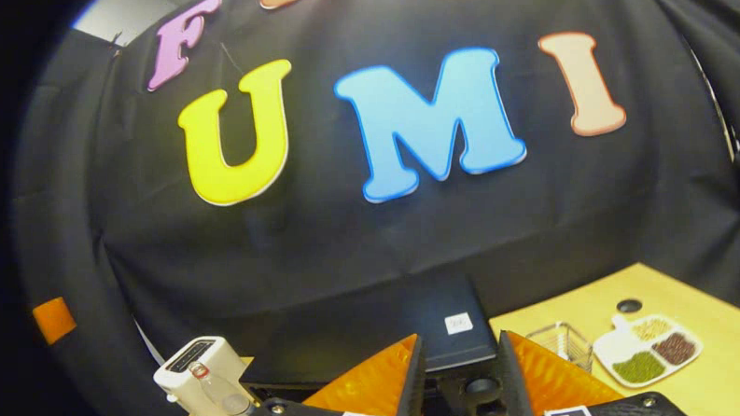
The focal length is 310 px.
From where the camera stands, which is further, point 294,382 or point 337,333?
point 337,333

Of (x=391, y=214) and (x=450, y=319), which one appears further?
(x=391, y=214)

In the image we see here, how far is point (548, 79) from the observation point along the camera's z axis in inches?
20.40

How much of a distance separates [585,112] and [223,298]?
38.53 inches

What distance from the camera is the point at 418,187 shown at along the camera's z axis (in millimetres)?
586

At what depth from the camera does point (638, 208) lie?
498 mm

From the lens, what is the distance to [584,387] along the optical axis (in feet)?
0.20

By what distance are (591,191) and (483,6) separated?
570 mm

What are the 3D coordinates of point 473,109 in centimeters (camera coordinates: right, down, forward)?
(20.1, -23.1, 55.3)

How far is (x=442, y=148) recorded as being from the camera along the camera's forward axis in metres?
0.57

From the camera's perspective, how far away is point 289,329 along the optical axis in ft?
1.50

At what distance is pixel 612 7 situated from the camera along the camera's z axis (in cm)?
43.4

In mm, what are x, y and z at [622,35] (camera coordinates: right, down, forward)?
(619, -550, 446)

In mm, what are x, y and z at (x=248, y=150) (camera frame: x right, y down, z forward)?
(-271, -137, 602)

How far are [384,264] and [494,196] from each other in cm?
27.6

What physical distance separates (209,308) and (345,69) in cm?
69.0

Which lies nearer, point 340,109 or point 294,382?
point 294,382

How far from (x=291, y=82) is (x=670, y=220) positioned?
98.9 centimetres

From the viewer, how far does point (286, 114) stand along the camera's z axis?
1.954 feet

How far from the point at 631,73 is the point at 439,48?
51.0 cm

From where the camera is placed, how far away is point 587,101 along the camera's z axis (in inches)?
19.90
